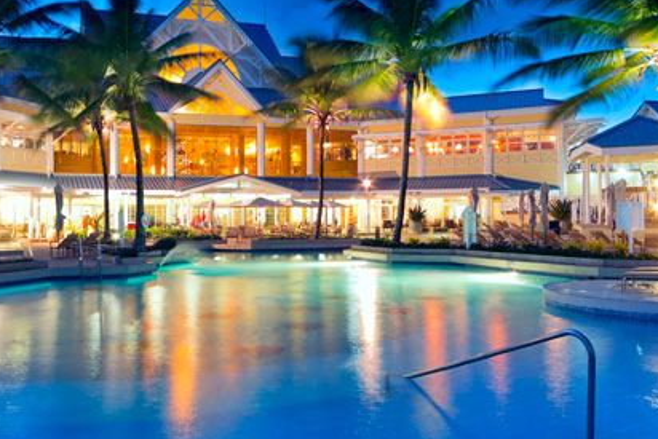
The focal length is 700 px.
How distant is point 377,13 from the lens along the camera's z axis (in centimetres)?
2498

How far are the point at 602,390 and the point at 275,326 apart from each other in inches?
204

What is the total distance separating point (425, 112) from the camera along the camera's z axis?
1420 inches

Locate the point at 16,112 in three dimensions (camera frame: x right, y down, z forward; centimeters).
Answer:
(-1377, -474, 2902)

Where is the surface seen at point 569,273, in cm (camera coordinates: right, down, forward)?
(648, 149, 2086)

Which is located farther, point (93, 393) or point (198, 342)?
point (198, 342)

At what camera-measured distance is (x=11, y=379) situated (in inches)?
296

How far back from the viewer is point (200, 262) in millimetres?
26058

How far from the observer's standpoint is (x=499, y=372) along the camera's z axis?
871cm

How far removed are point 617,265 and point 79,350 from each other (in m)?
14.8

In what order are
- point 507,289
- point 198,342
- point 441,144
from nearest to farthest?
point 198,342
point 507,289
point 441,144

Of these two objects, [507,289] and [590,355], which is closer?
[590,355]

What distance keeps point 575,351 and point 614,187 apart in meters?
18.3

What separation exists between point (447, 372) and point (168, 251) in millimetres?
18827

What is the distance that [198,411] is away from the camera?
6585mm

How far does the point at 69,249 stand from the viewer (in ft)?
72.8

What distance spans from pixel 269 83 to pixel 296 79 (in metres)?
10.2

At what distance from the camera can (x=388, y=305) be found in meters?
14.6

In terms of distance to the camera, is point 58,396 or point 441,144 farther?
point 441,144

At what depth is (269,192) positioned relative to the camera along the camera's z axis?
3322cm

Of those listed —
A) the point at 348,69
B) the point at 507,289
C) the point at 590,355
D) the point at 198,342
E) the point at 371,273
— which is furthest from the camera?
the point at 348,69

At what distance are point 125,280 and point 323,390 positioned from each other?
13.5 m

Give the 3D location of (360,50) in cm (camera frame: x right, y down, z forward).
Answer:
(102, -621, 2607)
